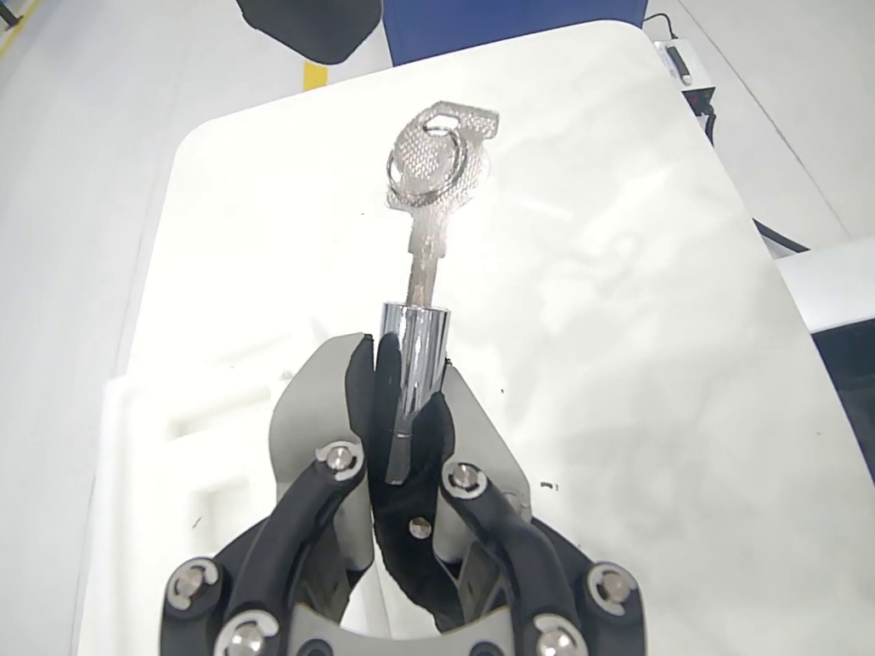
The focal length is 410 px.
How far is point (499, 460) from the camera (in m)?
0.093
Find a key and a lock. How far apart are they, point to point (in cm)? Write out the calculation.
Key: pixel (436, 165), depth ≈ 10.1 cm
Lock: pixel (418, 343), depth ≈ 10.5 cm
Offset across the image ≈ 4.5 cm
Depth offset = 10.5 - 10.1 = 0.4 cm
Distance = sqrt(offset across the image^2 + depth offset^2) = sqrt(4.5^2 + 0.4^2) = 4.5 cm
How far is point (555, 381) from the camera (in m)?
0.317
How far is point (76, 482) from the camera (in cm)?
111.2
